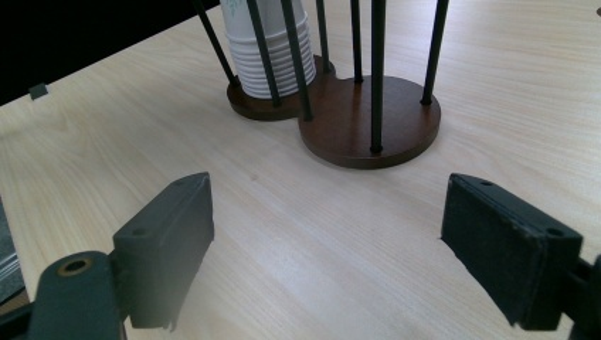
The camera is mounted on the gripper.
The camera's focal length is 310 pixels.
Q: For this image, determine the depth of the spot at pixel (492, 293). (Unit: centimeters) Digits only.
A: 7.9
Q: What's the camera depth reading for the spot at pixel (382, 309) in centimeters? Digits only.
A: 14.6
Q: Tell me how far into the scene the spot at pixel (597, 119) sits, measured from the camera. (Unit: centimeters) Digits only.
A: 20.5
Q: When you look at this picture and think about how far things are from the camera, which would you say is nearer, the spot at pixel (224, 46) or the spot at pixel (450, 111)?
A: spot at pixel (450, 111)
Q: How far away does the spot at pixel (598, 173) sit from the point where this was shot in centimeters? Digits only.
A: 17.6
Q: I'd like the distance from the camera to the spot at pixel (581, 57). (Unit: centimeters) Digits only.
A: 25.6
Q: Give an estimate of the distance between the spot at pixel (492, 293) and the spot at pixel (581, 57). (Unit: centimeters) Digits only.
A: 28.6
